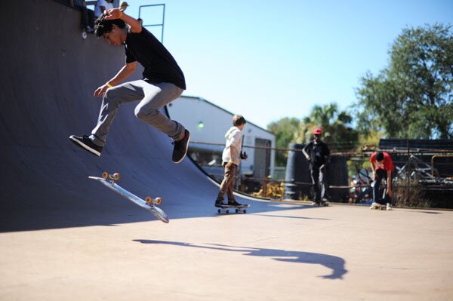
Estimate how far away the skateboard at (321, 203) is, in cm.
1160.9
